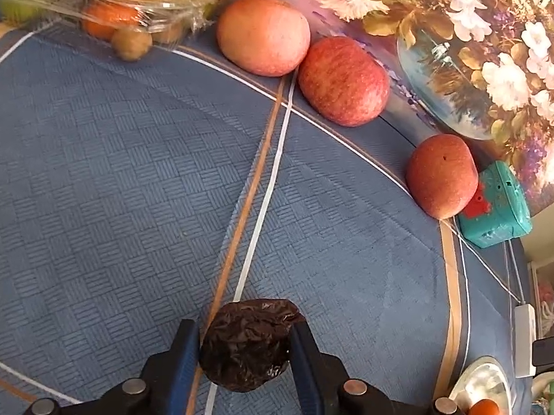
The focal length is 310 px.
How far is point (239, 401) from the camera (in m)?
0.137
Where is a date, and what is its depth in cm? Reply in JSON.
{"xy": [247, 342], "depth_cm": 11.6}
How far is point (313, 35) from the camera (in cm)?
23.0
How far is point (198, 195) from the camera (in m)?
0.160
